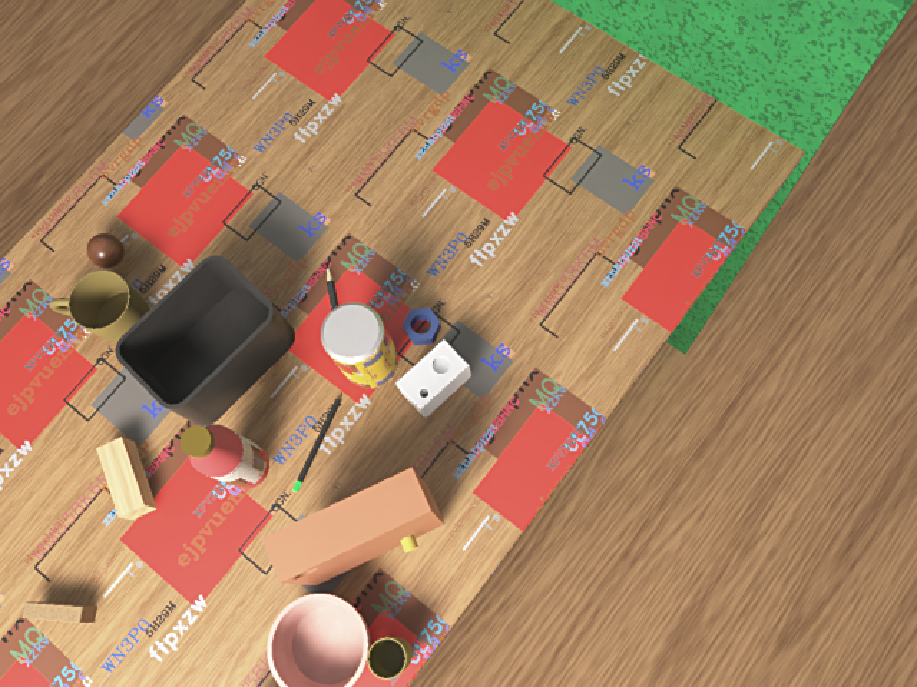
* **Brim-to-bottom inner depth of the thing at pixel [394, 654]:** 5.5cm
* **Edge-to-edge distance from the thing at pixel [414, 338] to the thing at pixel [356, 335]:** 2.0cm
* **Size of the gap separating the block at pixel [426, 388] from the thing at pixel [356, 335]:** 2.0cm
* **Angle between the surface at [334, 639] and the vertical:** 90°
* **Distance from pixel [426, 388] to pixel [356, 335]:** 10.5cm
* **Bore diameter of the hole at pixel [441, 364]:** 2.0cm
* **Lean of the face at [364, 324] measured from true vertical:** 90°
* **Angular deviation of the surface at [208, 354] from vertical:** 90°
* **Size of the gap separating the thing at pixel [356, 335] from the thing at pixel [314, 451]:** 1.5cm
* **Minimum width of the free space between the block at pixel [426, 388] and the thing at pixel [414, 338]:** 1.8cm
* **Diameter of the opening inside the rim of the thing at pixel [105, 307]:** 6.9cm
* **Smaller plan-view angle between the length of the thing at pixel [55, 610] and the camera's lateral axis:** 4°
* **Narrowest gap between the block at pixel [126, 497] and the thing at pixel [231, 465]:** 8.5cm
